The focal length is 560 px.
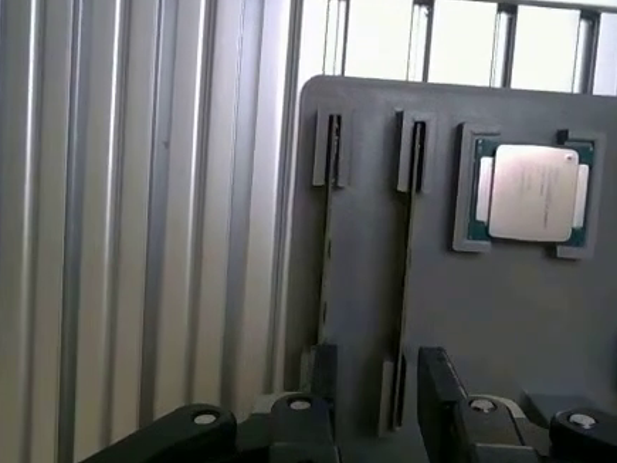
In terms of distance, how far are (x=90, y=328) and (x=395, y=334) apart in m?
0.150

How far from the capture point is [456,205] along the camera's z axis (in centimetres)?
25.3

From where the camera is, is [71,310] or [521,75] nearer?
[521,75]

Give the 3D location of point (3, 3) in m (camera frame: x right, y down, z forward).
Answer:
(-0.147, -0.110, 0.268)

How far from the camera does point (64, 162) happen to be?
10.81 inches

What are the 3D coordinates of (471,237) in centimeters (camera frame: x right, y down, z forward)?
(7.4, 0.3, 25.0)

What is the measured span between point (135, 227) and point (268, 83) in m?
0.096

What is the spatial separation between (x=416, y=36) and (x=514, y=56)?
4.7 centimetres

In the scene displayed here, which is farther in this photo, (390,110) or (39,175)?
(39,175)

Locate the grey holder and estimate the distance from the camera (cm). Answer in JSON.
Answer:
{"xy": [518, 325], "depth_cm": 26.4}

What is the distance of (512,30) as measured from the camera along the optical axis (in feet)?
0.844

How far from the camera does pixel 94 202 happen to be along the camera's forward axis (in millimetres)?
276

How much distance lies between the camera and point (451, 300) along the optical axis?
0.264 metres

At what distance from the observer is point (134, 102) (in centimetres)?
27.0

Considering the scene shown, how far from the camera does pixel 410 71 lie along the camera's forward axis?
26.2cm

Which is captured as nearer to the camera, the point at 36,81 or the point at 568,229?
the point at 568,229

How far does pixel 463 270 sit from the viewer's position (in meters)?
0.262

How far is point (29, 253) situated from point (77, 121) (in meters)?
0.069

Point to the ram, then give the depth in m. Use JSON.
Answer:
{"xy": [404, 281], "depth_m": 0.258}
